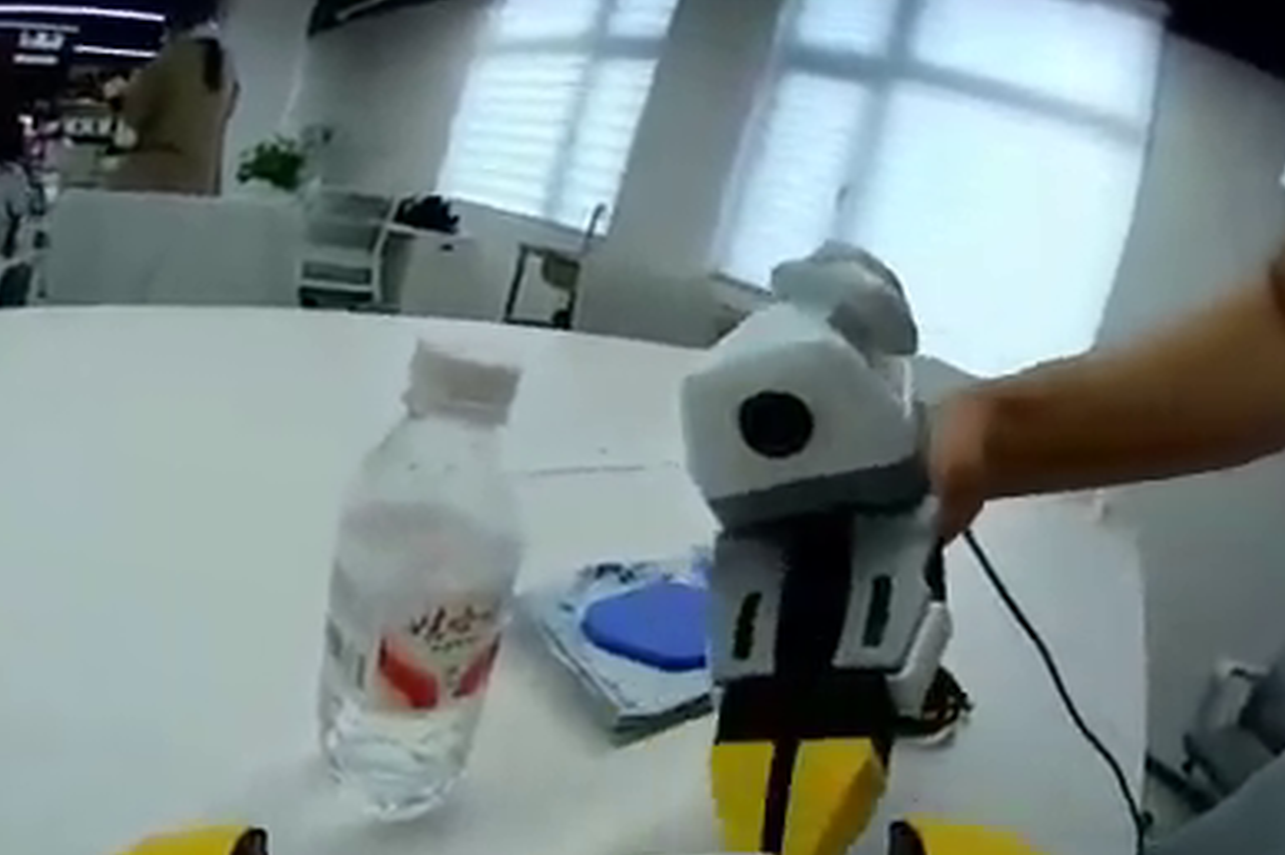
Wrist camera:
Q1. To push the bottle at pixel (415, 598) aside, should the gripper travel along the right or left part of the frame?
A1. left

Q2. If the camera panned right, would the bottle at pixel (415, 598)'s distance from the centre of the view grow?
A2. yes

